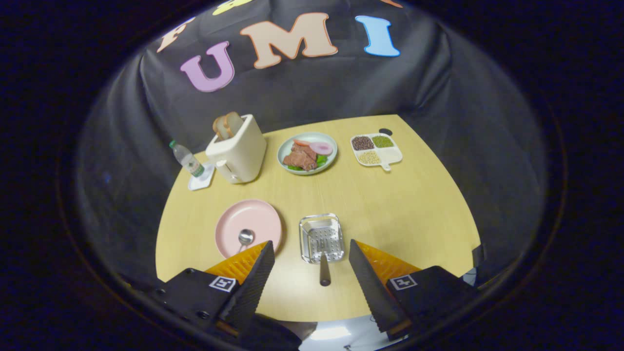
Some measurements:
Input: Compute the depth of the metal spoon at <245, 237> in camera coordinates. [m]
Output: 0.370 meters from the camera.
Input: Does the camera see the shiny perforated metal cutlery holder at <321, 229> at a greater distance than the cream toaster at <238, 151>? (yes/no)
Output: no
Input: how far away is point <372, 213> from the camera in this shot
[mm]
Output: Its depth is about 383 millimeters.
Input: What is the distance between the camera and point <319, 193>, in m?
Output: Roughly 0.447 meters.
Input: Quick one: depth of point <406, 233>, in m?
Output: Close to 0.331 meters.
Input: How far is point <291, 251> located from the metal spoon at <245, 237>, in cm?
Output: About 13.2 centimeters, straight-line.
